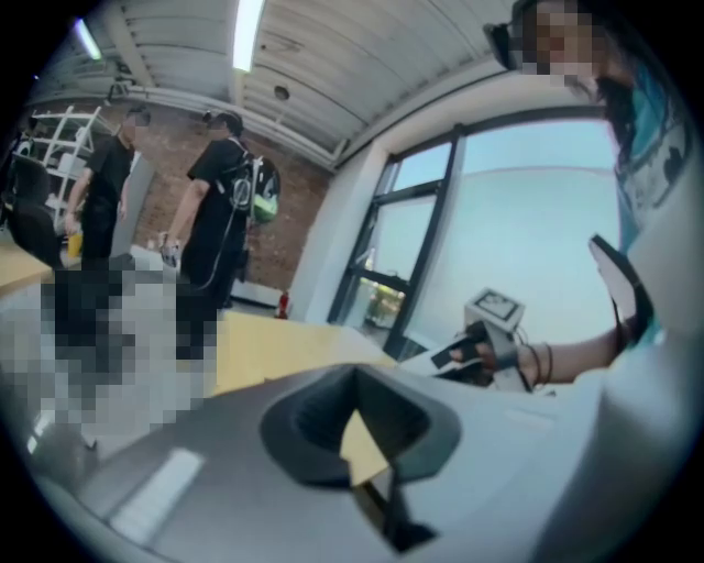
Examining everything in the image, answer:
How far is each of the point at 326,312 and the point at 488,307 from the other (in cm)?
180.1

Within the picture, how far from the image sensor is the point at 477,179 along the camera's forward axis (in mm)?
934

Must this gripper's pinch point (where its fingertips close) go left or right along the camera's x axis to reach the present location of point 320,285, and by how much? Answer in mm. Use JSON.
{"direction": "left", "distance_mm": 370}

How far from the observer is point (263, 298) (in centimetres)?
250.9

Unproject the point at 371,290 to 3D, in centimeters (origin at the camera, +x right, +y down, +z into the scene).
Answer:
(18.3, 10.9, 173.5)

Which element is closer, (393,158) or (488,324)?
(488,324)

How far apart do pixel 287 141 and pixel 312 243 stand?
162.7cm

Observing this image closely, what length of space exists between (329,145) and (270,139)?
3.206ft

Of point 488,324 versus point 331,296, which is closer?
point 488,324

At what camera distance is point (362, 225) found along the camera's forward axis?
6.071ft

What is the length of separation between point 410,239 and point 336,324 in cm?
125.6

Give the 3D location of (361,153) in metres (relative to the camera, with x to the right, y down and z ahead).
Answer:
(0.101, -1.724, 1.921)

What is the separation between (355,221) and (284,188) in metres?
1.469

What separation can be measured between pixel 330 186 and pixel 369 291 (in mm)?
1985

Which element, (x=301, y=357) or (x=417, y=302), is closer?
(x=301, y=357)

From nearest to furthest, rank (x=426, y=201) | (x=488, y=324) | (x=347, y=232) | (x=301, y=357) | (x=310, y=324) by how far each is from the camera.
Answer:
(x=488, y=324)
(x=301, y=357)
(x=310, y=324)
(x=426, y=201)
(x=347, y=232)

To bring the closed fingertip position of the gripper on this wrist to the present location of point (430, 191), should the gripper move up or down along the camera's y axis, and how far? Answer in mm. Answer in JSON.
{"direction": "up", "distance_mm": 793}

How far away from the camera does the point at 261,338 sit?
0.482 metres

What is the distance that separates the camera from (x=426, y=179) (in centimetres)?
137.9

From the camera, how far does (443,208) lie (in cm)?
104.2

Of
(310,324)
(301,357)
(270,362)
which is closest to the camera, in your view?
(270,362)

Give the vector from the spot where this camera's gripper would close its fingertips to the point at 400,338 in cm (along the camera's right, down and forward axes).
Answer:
(31.2, 33.9, 96.2)

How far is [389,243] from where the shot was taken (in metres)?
1.597

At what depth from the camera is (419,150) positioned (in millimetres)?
1482

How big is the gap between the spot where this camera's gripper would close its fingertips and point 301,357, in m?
0.435

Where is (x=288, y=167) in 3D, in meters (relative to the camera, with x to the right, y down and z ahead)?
(-1.043, -1.815, 2.260)

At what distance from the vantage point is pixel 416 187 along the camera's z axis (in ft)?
4.312
